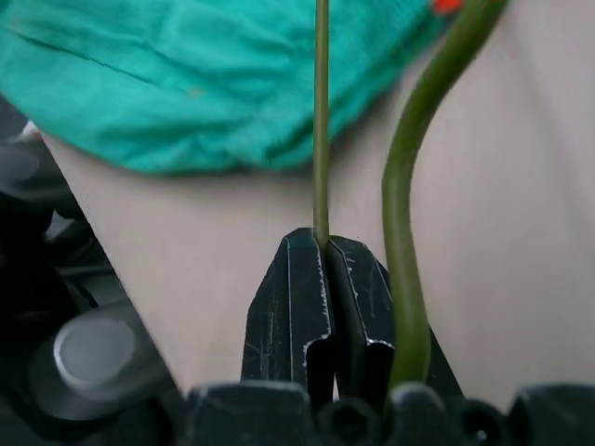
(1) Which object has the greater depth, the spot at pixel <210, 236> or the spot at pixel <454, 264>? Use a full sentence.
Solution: Of the pair the spot at pixel <210, 236> and the spot at pixel <454, 264>, the one farther out is the spot at pixel <210, 236>.
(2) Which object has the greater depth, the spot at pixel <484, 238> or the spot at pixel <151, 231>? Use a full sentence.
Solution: Of the pair the spot at pixel <484, 238> and the spot at pixel <151, 231>, the one farther out is the spot at pixel <151, 231>.
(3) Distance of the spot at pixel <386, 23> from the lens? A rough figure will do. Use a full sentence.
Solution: Measured from the camera, the spot at pixel <386, 23> is 168 mm away.
